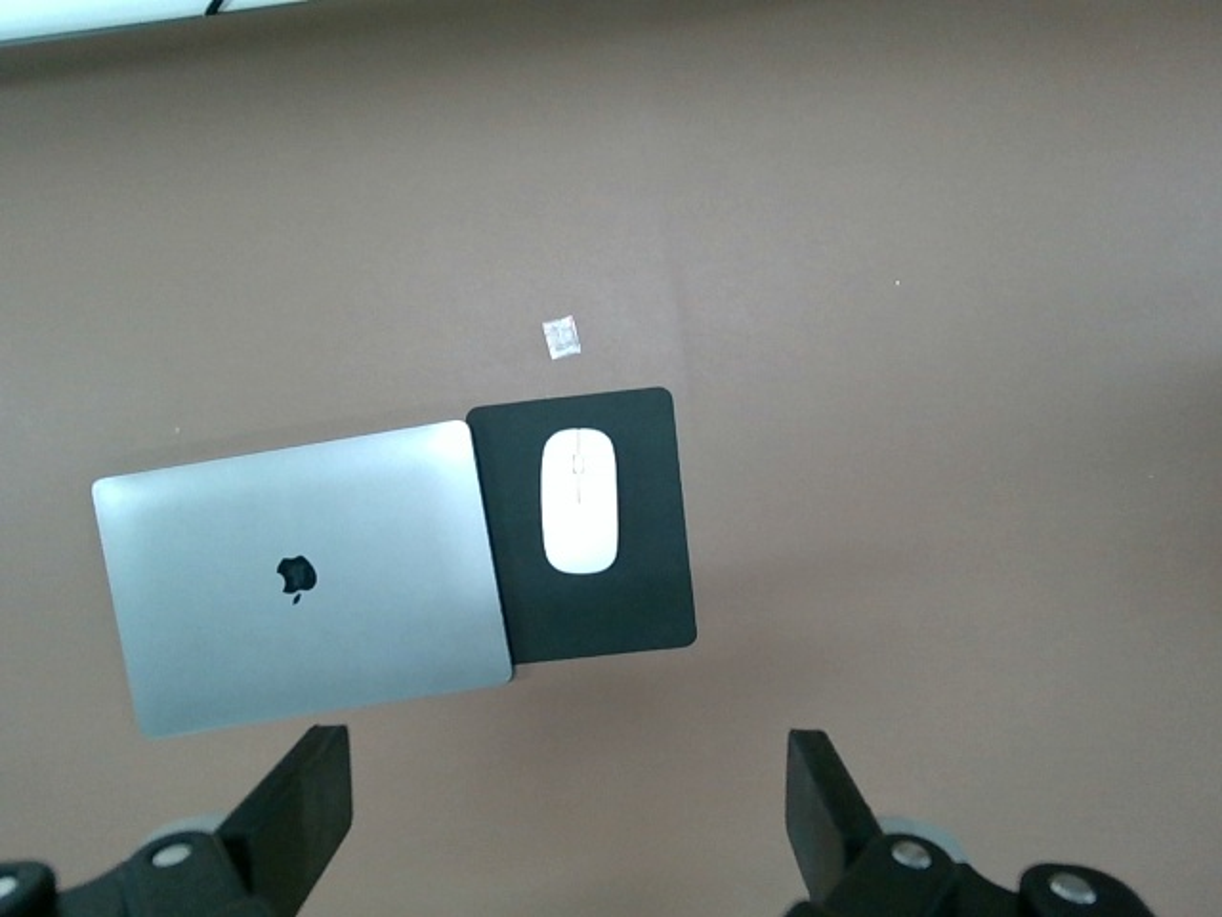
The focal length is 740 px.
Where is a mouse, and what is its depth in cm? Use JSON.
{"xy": [579, 486], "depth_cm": 57.8}
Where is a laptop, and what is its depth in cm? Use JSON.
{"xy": [316, 577], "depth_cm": 57.9}
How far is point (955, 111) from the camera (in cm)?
56.6
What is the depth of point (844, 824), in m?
0.11
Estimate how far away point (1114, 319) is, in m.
0.58
